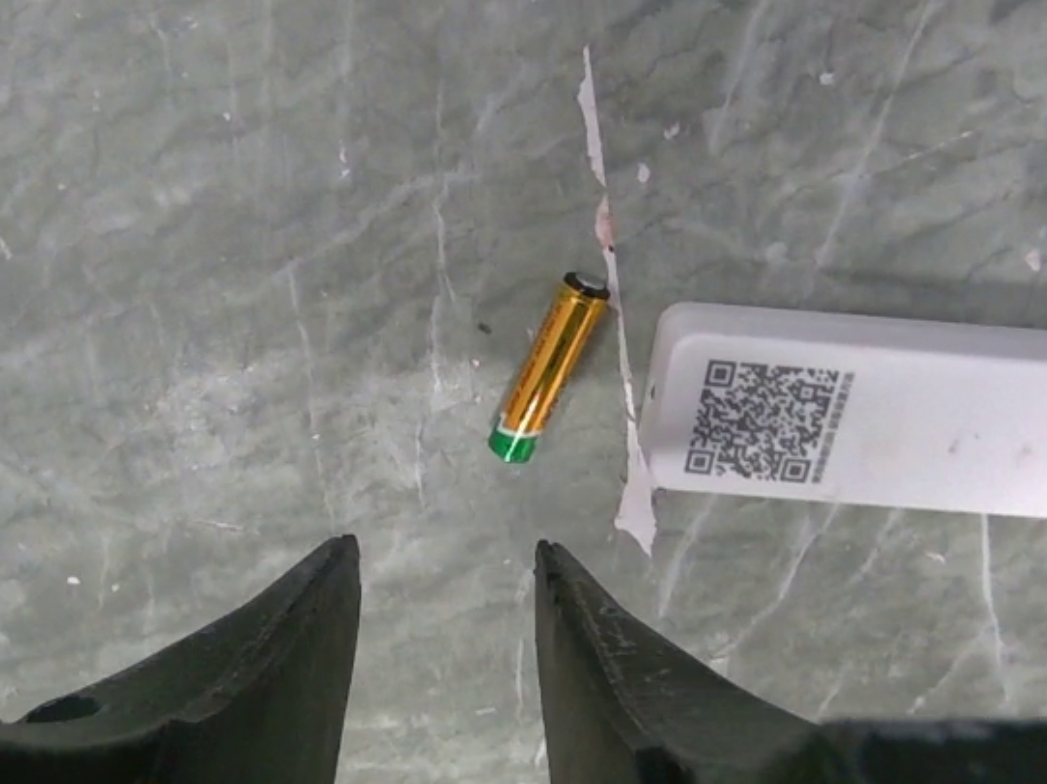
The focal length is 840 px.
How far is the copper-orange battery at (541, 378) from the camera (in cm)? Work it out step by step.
True size ≈ 4.2 cm
Endpoints: (502, 458), (589, 283)
Size in the image = √((589 - 502)² + (458 - 283)²) = 195 px
Depth = focal length · true size / size in the image = 840 · 4.2 / 195 = 18.1 cm
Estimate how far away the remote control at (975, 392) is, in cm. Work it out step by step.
True size ≈ 3.7 cm
Endpoints: (967, 509), (981, 326)
Size in the image = √((981 - 967)² + (509 - 326)²) = 184 px
Depth = focal length · true size / size in the image = 840 · 3.7 / 184 = 16.9 cm
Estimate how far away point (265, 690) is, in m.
0.082
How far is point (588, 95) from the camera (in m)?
0.155
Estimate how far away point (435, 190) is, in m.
0.166
